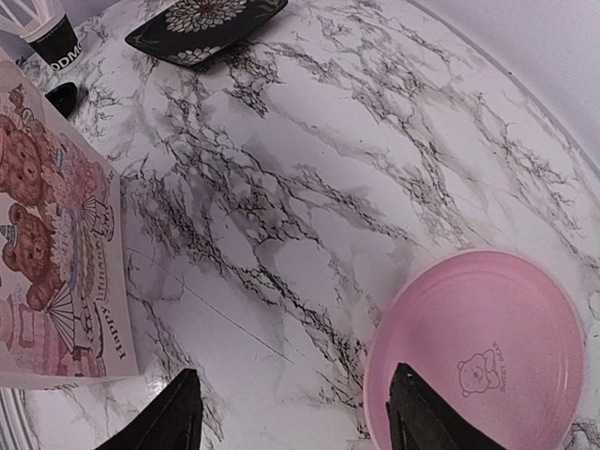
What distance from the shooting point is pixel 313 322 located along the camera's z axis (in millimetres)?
243

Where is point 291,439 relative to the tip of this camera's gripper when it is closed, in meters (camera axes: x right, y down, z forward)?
(-0.002, 0.112, 0.114)

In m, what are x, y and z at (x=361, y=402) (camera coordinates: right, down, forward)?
(0.052, 0.136, 0.215)

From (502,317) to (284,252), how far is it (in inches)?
7.63

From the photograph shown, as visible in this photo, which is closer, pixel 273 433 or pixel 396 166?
pixel 273 433

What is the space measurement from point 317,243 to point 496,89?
308 mm

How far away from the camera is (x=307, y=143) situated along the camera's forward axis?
312 mm

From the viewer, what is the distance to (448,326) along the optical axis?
8.88 inches

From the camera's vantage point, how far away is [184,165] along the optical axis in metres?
0.315

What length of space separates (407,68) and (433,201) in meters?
0.184

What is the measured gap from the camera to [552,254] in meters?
0.243

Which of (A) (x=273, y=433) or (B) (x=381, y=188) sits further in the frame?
(B) (x=381, y=188)

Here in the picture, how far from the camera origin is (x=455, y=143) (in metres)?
0.300

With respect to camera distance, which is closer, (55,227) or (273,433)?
(55,227)

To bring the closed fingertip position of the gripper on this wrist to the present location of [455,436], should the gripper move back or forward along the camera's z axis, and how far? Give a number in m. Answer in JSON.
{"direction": "back", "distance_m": 0.039}

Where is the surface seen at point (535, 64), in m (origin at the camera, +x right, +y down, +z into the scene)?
(0.327, -0.213, 0.312)

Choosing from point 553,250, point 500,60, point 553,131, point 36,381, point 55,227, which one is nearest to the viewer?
point 36,381

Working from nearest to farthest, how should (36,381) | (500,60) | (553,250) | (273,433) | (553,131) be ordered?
(36,381) < (273,433) < (553,250) < (553,131) < (500,60)

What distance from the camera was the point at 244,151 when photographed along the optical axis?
0.315 m

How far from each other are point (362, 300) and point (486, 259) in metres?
0.109

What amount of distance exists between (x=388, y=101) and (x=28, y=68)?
71.6cm

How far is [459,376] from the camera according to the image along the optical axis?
0.688ft

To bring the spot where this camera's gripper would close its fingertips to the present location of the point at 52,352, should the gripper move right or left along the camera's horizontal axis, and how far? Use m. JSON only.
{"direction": "left", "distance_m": 0.143}

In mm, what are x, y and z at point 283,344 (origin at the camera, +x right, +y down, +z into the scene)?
(-7, 94, 238)

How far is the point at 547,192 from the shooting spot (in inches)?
10.59

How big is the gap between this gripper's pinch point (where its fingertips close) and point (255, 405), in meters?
0.157

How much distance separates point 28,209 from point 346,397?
25.7 cm
